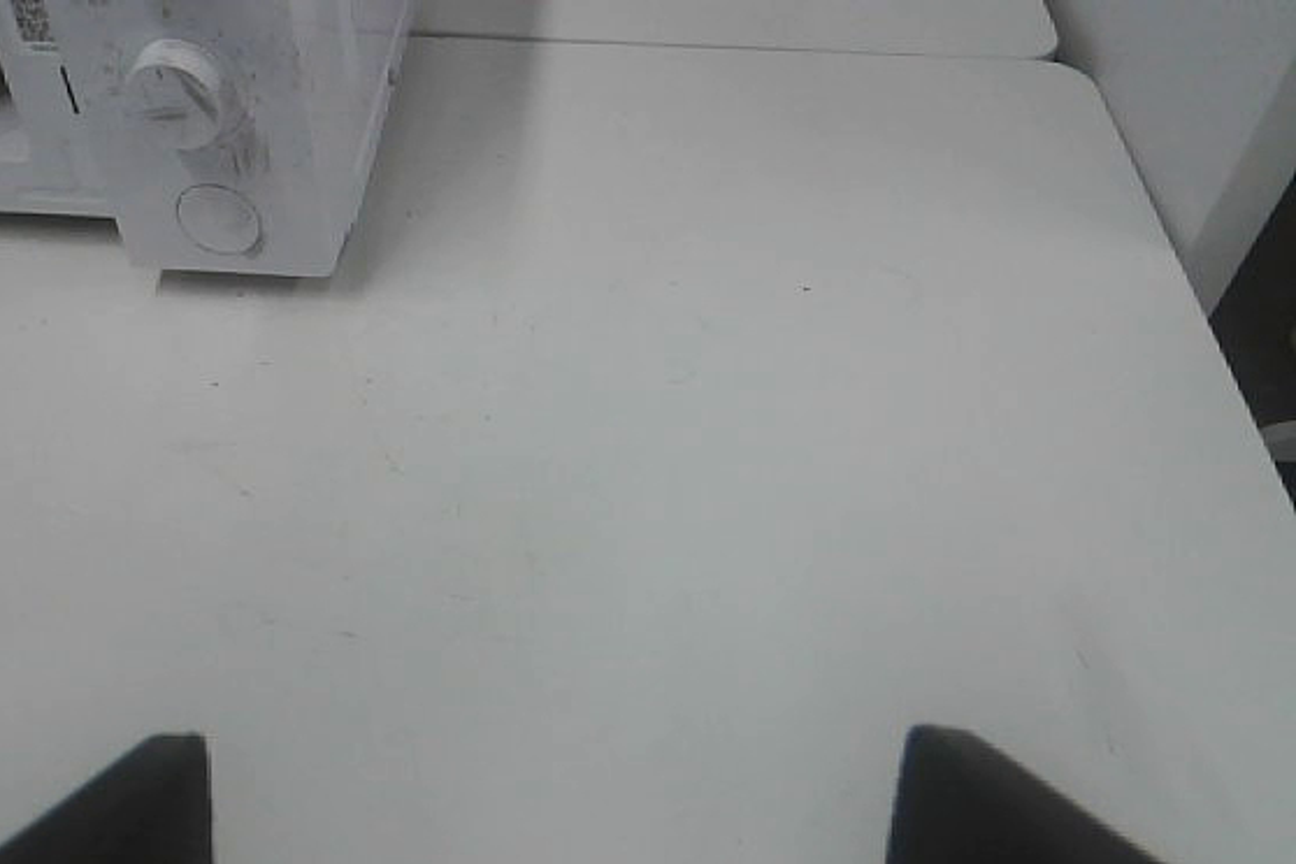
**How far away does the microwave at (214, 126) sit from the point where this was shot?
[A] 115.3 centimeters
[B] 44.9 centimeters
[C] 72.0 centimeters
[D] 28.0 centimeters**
[B] 44.9 centimeters

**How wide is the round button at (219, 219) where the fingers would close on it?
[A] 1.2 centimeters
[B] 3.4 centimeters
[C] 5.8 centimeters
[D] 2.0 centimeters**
[B] 3.4 centimeters

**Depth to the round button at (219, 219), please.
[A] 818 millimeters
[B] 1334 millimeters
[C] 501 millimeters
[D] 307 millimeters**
[C] 501 millimeters

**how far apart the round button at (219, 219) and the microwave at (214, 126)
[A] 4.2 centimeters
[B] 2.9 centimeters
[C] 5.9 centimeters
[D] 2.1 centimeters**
[C] 5.9 centimeters

